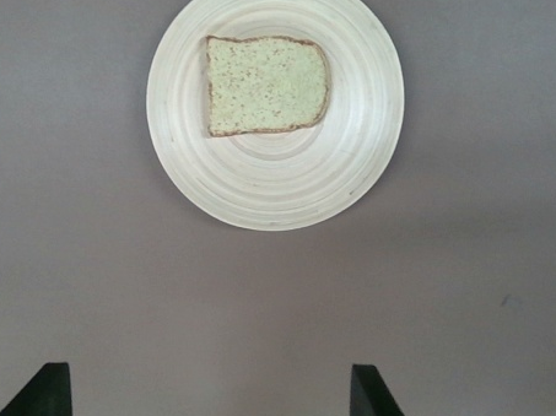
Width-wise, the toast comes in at 14.4 centimetres.
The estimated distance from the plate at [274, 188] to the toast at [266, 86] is 12.4 centimetres.
